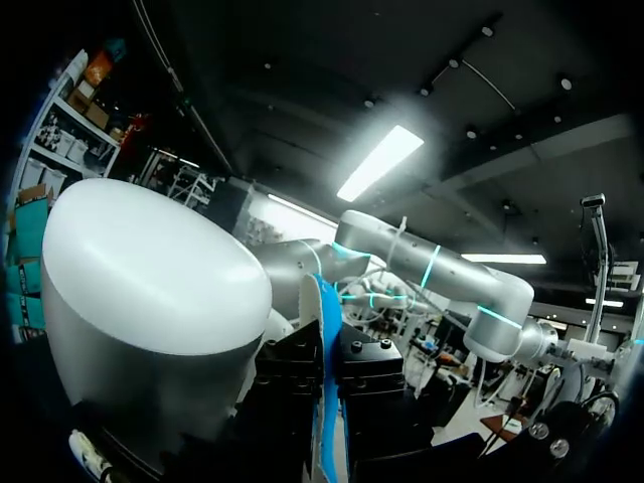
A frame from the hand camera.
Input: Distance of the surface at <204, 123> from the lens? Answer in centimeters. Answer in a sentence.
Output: Relative to the camera, the surface at <204, 123> sits at a depth of 269.1 cm.
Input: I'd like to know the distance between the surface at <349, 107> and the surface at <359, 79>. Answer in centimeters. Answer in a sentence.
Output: In the real scene, the surface at <349, 107> and the surface at <359, 79> are separated by 42.9 cm, point to point.
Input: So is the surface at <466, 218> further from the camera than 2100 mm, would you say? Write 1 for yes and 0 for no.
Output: 1
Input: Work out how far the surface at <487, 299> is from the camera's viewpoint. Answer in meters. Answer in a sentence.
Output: The distance between the lens and the surface at <487, 299> is 0.337 m.
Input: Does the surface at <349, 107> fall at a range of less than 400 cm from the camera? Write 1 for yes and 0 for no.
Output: 1
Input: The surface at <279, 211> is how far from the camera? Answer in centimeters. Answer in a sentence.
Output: Seen from the camera, the surface at <279, 211> lies at a depth of 449.0 cm.
